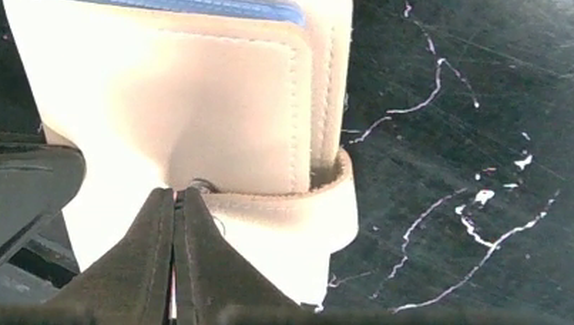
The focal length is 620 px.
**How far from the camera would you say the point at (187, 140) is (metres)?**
around 0.150 meters

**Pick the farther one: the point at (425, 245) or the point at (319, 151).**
the point at (425, 245)

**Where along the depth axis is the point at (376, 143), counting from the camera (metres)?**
around 0.154 meters

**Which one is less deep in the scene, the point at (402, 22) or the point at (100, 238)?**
the point at (402, 22)

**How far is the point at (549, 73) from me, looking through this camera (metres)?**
around 0.134 meters

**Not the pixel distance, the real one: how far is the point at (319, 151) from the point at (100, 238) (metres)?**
around 0.081 meters

